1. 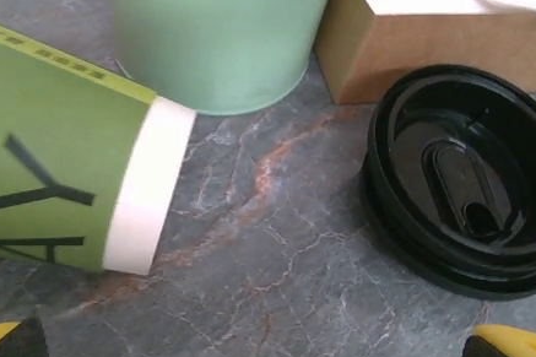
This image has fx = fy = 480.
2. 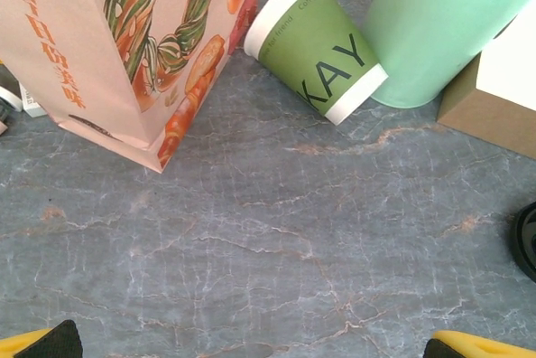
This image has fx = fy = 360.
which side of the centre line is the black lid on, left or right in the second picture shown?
right
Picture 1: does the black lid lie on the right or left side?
right
